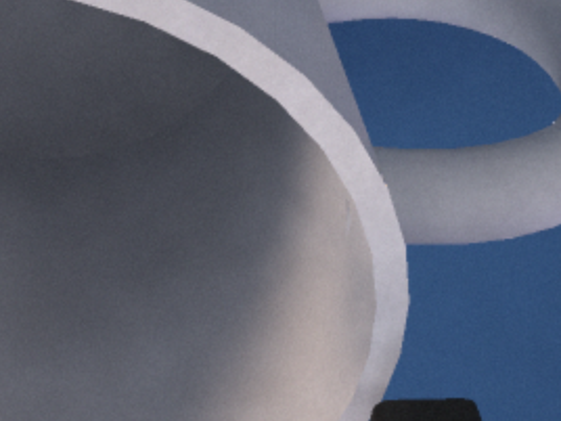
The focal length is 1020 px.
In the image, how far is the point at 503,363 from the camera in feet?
0.765

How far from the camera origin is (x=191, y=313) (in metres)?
0.141

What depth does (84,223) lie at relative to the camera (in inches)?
6.50

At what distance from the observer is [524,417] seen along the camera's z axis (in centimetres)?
24.5

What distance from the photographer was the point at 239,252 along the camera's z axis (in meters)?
0.141

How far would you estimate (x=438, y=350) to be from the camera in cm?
22.8

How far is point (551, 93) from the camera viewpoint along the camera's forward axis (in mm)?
191

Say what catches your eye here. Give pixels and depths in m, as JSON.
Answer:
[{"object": "mug", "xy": [36, 162], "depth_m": 0.178}]
